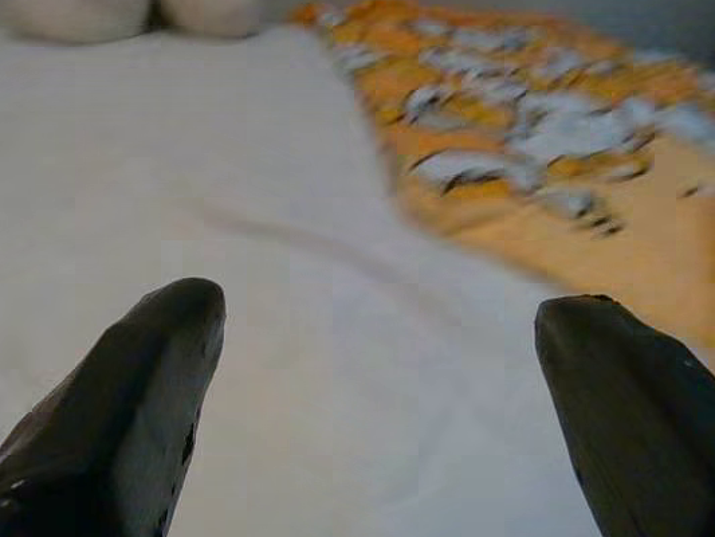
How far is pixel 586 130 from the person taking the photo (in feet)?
2.408

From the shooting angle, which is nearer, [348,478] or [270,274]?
[348,478]

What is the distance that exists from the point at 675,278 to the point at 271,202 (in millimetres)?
359

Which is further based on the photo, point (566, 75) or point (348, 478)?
point (566, 75)

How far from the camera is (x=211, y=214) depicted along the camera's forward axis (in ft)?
1.675

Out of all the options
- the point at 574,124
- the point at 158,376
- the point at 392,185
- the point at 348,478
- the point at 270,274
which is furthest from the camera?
the point at 574,124

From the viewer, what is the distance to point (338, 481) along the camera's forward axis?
0.307m

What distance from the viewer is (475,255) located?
0.481 m

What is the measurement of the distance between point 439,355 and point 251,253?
18.3cm

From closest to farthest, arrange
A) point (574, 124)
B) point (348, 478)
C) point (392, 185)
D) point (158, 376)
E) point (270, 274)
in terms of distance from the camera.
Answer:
1. point (158, 376)
2. point (348, 478)
3. point (270, 274)
4. point (392, 185)
5. point (574, 124)

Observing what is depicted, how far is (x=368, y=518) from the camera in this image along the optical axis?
11.61 inches

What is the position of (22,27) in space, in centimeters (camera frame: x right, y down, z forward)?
(-58.6, -42.1, 92.3)

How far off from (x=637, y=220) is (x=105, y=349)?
0.517 metres

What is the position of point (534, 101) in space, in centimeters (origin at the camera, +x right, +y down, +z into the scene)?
(26.8, -25.2, 83.1)

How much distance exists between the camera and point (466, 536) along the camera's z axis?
297 mm

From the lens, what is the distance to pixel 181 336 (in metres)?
0.080

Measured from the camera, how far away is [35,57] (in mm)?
861

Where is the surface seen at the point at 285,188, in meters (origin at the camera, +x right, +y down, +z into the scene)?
(-0.075, -0.082, 0.564)

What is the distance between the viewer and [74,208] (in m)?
0.498

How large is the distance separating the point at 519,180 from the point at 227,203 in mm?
306

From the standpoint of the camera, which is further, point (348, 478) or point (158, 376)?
point (348, 478)

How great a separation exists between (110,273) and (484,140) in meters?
0.465

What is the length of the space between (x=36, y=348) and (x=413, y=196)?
1.168 ft
